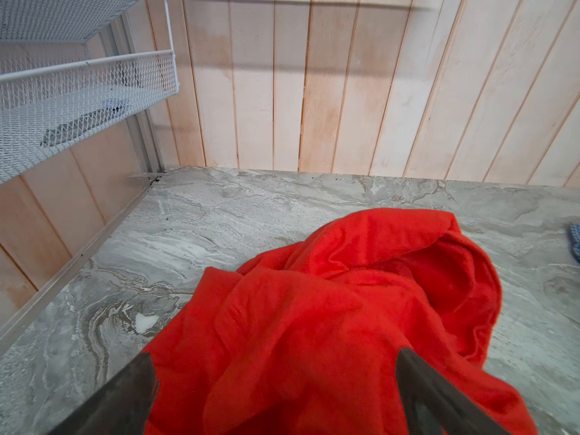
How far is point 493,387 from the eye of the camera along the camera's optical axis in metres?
0.133

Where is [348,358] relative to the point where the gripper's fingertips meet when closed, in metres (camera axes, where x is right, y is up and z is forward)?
(0.034, -0.009, 0.023)

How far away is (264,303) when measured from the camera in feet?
0.467

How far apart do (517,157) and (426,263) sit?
0.403 m

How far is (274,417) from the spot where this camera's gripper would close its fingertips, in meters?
0.061

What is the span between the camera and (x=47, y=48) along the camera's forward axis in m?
0.253

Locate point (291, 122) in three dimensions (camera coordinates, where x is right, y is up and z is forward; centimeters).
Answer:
(0.0, 15.2, 42.3)

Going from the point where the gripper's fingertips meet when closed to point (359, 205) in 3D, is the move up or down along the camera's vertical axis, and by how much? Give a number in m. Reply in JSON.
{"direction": "up", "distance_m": 0.069}

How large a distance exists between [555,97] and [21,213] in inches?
28.56

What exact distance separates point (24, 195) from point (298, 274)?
32.1 centimetres

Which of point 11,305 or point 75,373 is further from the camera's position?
point 11,305

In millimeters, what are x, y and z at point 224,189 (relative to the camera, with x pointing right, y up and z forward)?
(-107, 42, 392)

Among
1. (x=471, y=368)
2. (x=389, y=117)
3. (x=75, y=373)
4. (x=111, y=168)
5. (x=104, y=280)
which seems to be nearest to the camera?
(x=471, y=368)

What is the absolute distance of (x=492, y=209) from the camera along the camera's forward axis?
0.377 metres

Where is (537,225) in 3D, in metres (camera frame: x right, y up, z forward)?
(0.334, -0.010, 0.352)

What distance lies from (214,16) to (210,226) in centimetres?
28.6

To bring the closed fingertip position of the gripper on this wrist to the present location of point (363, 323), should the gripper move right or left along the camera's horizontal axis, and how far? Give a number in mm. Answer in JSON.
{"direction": "right", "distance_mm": 43}

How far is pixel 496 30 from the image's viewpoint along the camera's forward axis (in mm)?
357

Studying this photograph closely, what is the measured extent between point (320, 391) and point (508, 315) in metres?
0.225

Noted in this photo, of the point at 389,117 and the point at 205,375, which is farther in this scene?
the point at 389,117

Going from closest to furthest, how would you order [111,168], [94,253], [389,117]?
[94,253] < [111,168] < [389,117]

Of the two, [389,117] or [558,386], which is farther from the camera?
[389,117]

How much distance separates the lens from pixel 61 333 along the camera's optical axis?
197 millimetres

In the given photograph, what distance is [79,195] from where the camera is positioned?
31.6 cm

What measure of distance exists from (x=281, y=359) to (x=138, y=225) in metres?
0.276

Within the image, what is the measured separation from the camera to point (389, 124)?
1.380 ft

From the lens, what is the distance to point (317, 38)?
36.5cm
